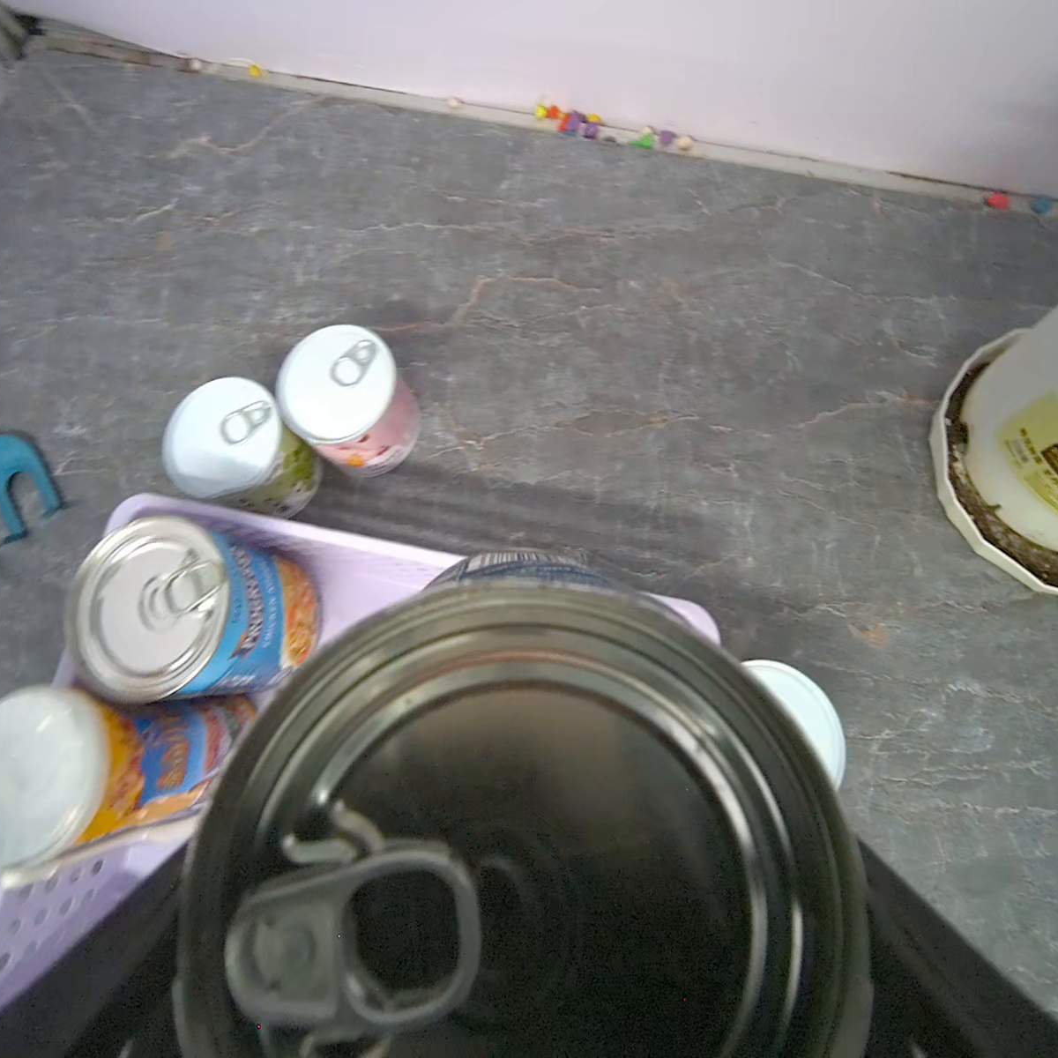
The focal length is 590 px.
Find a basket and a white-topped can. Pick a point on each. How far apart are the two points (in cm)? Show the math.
Basket: at (41, 905), depth: about 31.5 cm
White-topped can: at (346, 402), depth: about 36.2 cm
Difference across the image: about 29.8 cm
Depth difference = 36.2 - 31.5 = 4.7 cm
Distance = sqrt(difference across the image^2 + depth difference^2) = sqrt(29.8^2 + 4.7^2) = 30.2 cm
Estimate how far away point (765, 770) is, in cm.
7.6
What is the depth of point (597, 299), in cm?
43.2
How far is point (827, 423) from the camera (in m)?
0.397
